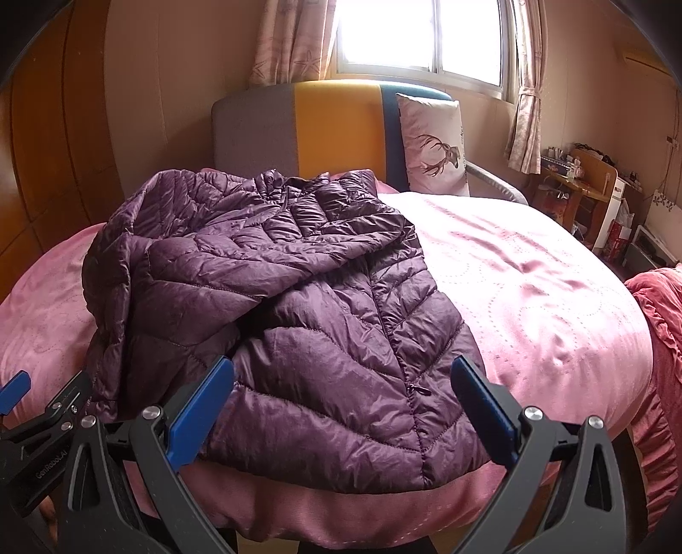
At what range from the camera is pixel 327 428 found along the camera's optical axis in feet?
0.443

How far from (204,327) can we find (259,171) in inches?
41.91

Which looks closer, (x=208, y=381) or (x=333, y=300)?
(x=208, y=381)

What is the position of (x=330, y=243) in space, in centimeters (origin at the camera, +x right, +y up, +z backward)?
(-1.0, 4.3, -27.4)

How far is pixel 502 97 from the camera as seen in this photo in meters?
1.196

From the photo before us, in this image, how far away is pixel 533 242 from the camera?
1.398ft

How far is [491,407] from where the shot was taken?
0.235 feet

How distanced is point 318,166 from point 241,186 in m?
0.635

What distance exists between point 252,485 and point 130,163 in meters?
1.846

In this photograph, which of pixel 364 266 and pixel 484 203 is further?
pixel 484 203

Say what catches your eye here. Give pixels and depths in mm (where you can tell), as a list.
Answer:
- cluttered wooden desk (573,183)
- headboard (336,127): 990 mm
- pink bedspread (532,298): 299 mm
- deer-print pillow (434,147): 951 mm
- window (420,36)

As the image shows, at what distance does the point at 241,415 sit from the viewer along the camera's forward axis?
0.135m

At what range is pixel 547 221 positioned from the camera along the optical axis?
0.519m

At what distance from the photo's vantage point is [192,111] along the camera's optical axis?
1041 millimetres

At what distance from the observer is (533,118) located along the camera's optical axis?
1.048 metres

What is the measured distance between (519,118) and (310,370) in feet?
6.223

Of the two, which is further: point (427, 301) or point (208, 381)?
point (427, 301)

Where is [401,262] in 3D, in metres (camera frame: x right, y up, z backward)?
(0.073, 0.026, -0.305)
